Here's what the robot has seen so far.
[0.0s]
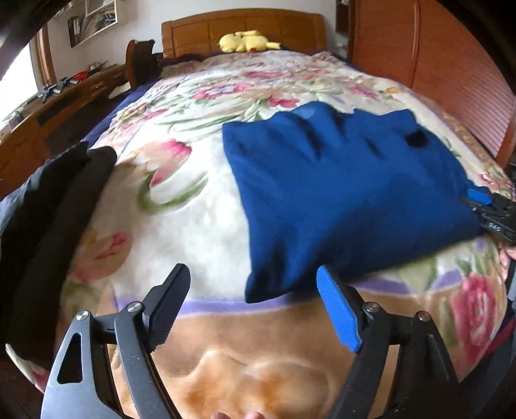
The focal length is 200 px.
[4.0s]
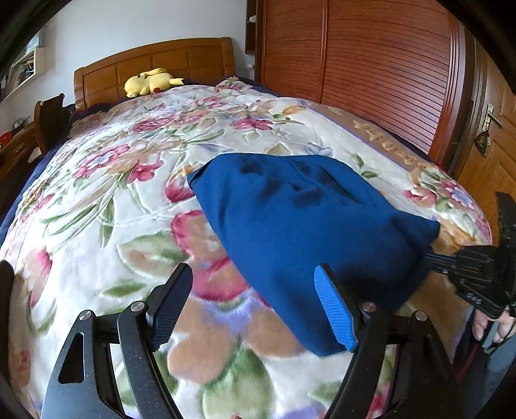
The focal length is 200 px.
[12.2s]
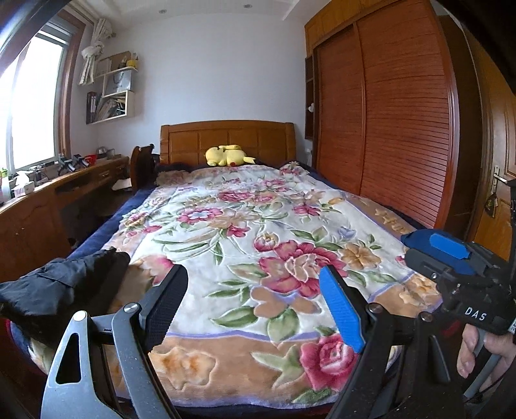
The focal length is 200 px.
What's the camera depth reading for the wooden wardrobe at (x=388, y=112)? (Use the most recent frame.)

About 827 mm

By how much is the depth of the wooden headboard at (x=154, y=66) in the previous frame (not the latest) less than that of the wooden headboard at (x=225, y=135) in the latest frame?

767 mm

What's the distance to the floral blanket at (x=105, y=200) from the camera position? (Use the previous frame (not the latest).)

About 321 mm

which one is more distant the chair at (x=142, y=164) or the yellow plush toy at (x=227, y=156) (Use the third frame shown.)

The yellow plush toy

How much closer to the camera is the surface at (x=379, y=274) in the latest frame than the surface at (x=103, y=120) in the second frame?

388 mm

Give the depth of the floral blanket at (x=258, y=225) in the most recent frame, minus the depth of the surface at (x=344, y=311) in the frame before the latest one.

714 mm

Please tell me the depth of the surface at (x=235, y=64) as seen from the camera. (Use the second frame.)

About 1463 mm

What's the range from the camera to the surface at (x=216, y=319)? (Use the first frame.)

About 127 mm

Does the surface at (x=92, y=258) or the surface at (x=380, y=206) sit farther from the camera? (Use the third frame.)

The surface at (x=380, y=206)

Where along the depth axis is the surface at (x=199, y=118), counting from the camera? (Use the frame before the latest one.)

About 663 mm

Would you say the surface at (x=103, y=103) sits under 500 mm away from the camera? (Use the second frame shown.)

No

